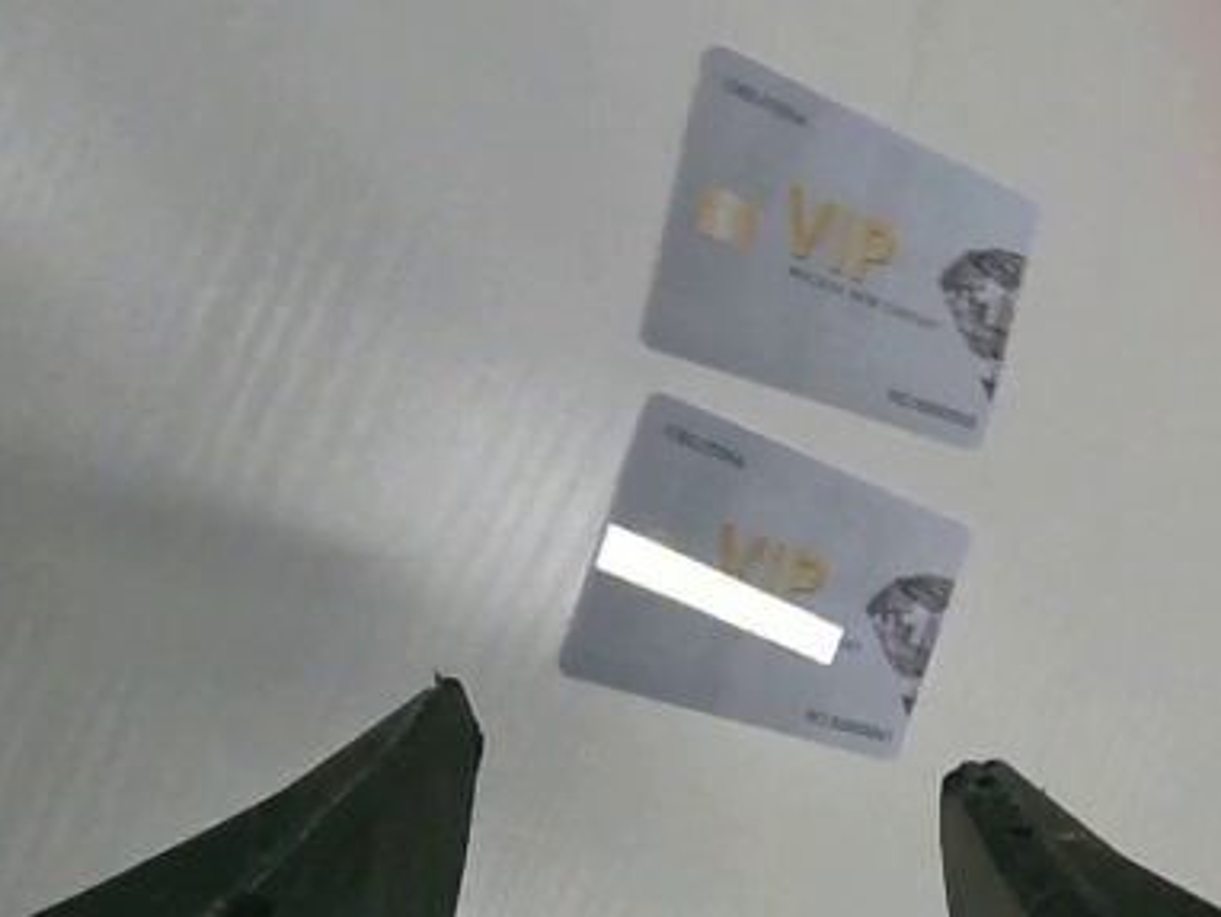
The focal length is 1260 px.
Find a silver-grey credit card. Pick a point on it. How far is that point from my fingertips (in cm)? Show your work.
Where the fingertips would meet: pixel (718, 787), depth: about 14.9 cm
Silver-grey credit card: pixel (839, 263), depth: about 24.1 cm
Ahead = object depth - fingertip depth = 24.1 - 14.9 = 9.2 cm
Right of the fingertips: about 1.9 cm
Down from the fingertips: about -8.9 cm
Straight-line distance = sqrt(ahead^2 + right^2 + down^2) = sqrt(9.2^2 + 1.9^2 + (-8.9)^2) = 12.9 cm
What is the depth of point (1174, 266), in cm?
29.6
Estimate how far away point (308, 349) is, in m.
0.189
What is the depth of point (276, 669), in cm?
19.6
